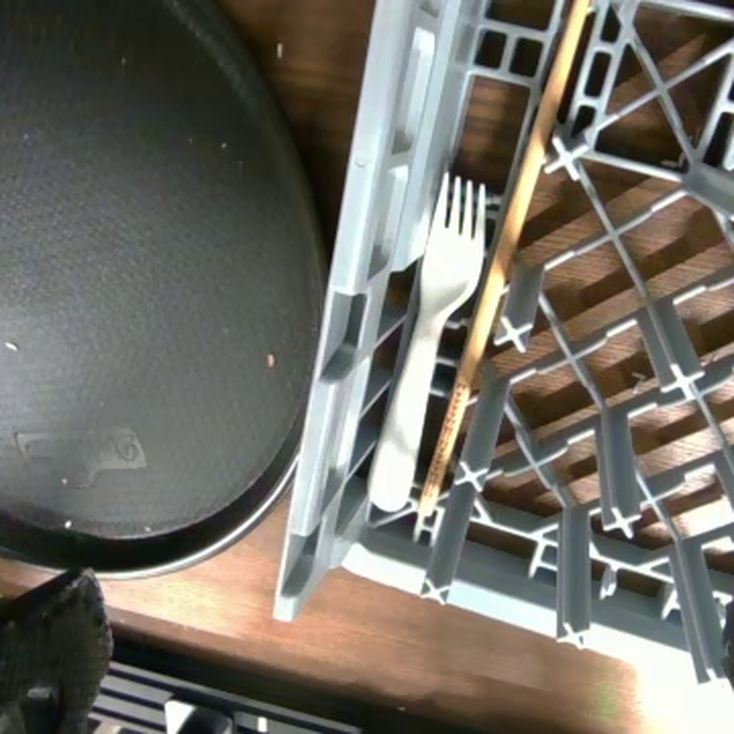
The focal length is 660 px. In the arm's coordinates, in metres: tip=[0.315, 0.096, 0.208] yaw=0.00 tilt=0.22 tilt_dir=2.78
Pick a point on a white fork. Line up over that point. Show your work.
White fork: pixel (453, 253)
Spot straight below the gripper: (504, 328)
Gap right in the image: about -0.025 m
Gap up in the image: about 0.015 m
Image right, in the arm's axes = (cos(yaw), sin(yaw)) = (cos(0.00), sin(0.00)) = (1.000, 0.000)
Image up, in the arm's axes = (-sin(yaw), cos(yaw)) = (0.000, 1.000)
Move = gap right * image right + gap up * image up = -0.025 * (1.000, 0.000) + 0.015 * (0.000, 1.000) = (-0.025, 0.015) m
Target = tip + move = (0.315, 0.096) + (-0.025, 0.015) = (0.290, 0.111) m
Length of the move = sqrt((-0.025)^2 + 0.015^2) = 0.029 m
Lined up to begin with (within 0.02 m)? 0.029 >= 0.02, so no
